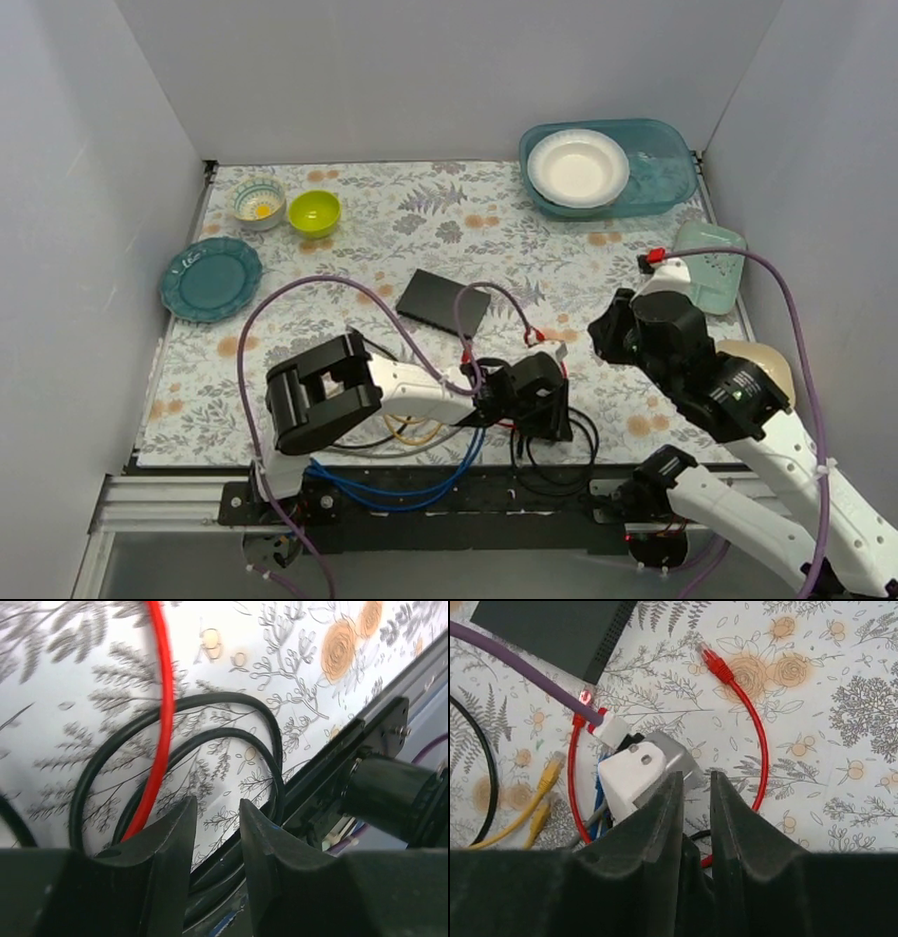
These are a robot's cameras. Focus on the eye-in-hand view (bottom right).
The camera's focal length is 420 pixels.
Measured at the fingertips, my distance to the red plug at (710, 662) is 9.2in.
